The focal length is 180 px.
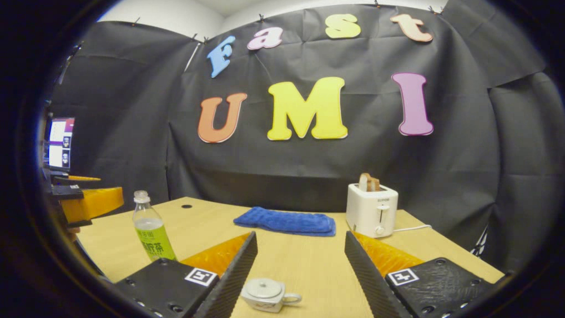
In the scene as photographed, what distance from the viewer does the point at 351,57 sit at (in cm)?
66.6

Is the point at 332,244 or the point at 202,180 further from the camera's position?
the point at 202,180

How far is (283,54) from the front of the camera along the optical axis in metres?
0.80

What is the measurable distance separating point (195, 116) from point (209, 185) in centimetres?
45.9

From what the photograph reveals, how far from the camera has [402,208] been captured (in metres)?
0.61

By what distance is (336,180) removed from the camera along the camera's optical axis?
0.67 meters

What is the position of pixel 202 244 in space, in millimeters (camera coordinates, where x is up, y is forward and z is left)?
(-273, 418, 234)

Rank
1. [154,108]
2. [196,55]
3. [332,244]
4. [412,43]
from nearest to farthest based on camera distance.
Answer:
1. [332,244]
2. [412,43]
3. [154,108]
4. [196,55]

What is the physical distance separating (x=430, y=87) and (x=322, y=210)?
754 millimetres

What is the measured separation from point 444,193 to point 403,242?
0.35 meters

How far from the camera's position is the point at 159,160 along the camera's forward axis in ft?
2.90

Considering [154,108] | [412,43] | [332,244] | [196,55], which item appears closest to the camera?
[332,244]

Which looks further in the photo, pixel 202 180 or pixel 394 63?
pixel 202 180

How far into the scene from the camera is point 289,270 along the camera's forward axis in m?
0.32

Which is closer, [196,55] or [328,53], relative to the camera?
[328,53]

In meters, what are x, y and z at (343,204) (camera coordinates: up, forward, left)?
(-0.212, 0.670, -0.243)

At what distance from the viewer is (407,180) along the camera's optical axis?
0.58 m

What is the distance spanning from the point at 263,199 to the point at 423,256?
66.2cm

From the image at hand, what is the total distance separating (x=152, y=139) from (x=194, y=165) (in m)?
0.34

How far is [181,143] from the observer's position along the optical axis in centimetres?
91.5

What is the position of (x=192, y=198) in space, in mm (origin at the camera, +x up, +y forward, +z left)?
(-247, 881, 503)

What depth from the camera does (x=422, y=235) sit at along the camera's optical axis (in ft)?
1.20

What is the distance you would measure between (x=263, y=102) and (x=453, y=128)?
2.835 ft
